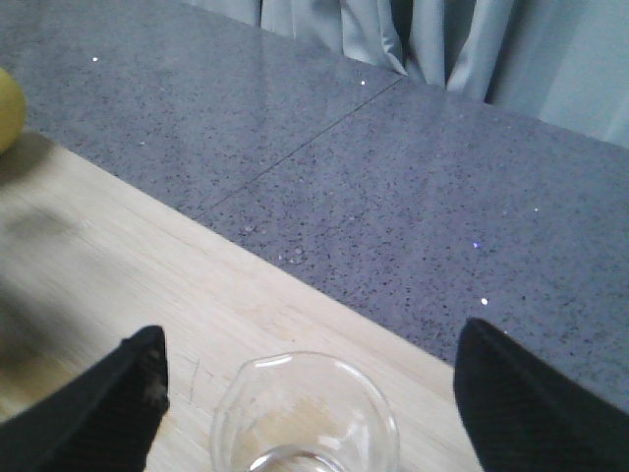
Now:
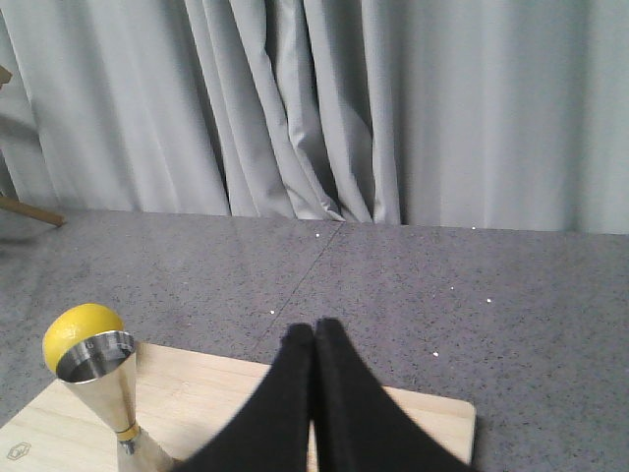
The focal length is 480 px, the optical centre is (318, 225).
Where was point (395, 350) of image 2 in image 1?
[422, 275]
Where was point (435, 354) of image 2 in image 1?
[484, 301]
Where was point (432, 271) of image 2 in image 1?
[512, 178]
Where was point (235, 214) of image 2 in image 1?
[264, 27]
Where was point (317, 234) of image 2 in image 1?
[363, 82]
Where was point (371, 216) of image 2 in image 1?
[446, 79]
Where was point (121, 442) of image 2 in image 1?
out of view
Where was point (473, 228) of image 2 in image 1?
[587, 136]
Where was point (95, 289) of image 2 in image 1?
[47, 62]
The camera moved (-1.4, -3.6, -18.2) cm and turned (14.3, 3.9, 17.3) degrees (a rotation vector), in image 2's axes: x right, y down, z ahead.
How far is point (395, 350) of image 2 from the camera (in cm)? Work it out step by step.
In image 1: (422, 275)
Lens distortion: small
Without the rotation = (422, 275) rotated by (-14.3, -3.9, -17.3) degrees = (422, 368)
Disparity in x = 422 - 395 = 27 px
Pixels from centre = 422 - 318 = 104 px
Depth = (focal length * move right - pixels from centre * move ahead) / disparity = (480 * (-1.4) - 104 * (-18.2)) / 27 = (-672 - (-1892.8)) / 27 = 1220.8 / 27 = 45.2 cm
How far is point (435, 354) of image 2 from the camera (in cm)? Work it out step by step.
In image 1: (484, 301)
Lens distortion: small
Without the rotation = (484, 301) rotated by (-14.3, -3.9, -17.3) degrees = (491, 374)
Disparity in x = 491 - 435 = 56 px
Pixels from centre = 491 - 318 = 173 px
Depth = (focal length * move right - pixels from centre * move ahead) / disparity = (480 * (-1.4) - 173 * (-18.2)) / 56 = (-672 - (-3148.6)) / 56 = 2476.6 / 56 = 44.2 cm
